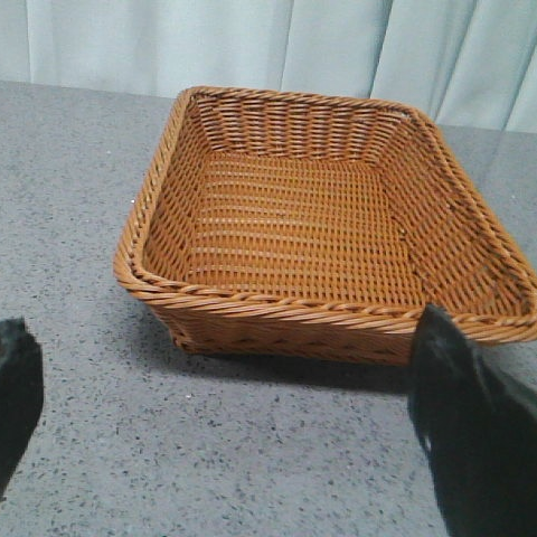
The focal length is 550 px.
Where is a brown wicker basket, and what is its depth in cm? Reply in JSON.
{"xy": [330, 324], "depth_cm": 27.5}
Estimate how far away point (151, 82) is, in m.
0.699
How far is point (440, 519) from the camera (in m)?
0.260
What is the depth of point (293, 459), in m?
0.278
